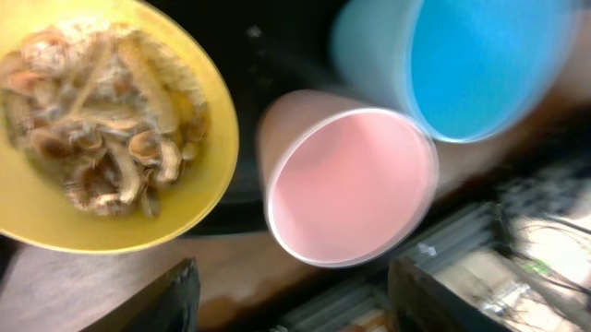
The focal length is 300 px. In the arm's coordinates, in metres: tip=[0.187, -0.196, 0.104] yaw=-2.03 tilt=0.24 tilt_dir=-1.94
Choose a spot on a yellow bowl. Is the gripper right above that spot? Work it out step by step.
Yellow bowl: pixel (42, 220)
Spot straight below the gripper: (252, 144)
Offset right in the image ≈ -0.110 m
Offset up in the image ≈ -0.019 m
Image right, in the arm's axes = (cos(yaw), sin(yaw)) = (cos(-2.03), sin(-2.03)) = (-0.443, -0.896)
Image up, in the arm's axes = (-sin(yaw), cos(yaw)) = (0.896, -0.443)
Move = offset right × image right + offset up × image up = -0.110 × (-0.443, -0.896) + (-0.019) × (0.896, -0.443) = (0.032, 0.107) m
Target = tip + move = (0.187, -0.196) + (0.032, 0.107) = (0.219, -0.089) m
Length of the move = √(0.032² + 0.107²) = 0.112 m
Lined up (within 0.02 m)? 0.112 ≥ 0.02, so no
